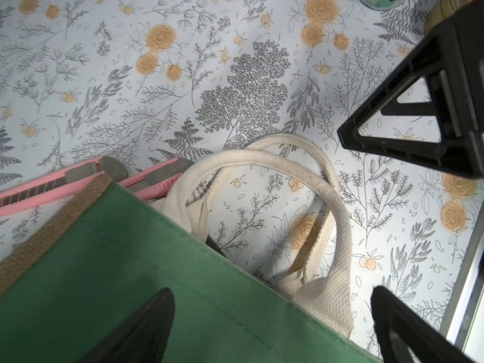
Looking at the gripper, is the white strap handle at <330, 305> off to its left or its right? right
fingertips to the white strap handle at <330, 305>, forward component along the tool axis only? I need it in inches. 0.9
